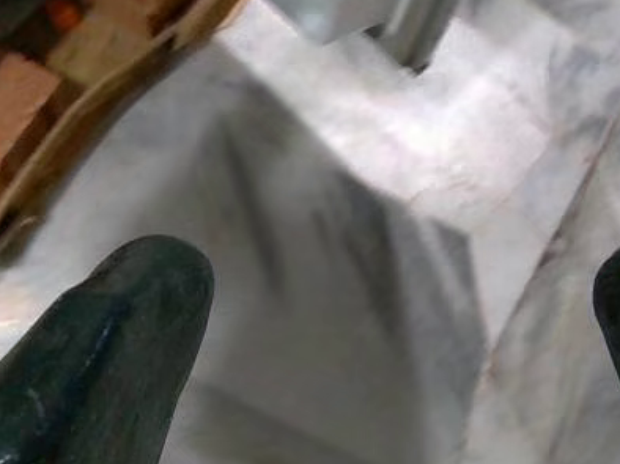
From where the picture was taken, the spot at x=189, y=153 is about 829 mm away.
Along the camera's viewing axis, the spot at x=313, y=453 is 729 mm out.
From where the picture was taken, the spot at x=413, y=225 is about 835 mm away.
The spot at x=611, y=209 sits 886 mm from the camera.
